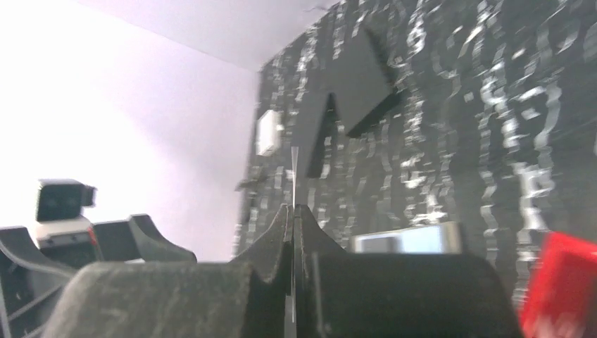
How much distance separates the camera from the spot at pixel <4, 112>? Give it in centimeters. That's 65.4 centimeters.
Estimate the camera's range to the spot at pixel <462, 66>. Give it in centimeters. I'd say 36.0 centimeters.
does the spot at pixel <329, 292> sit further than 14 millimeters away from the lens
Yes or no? Yes.
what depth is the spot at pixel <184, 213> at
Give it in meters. 0.832 meters or so.
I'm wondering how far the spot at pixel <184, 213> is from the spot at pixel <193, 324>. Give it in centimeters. Approximately 86.4 centimeters.
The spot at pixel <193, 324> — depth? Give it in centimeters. The camera is 3.0 centimeters from the spot at pixel <193, 324>.
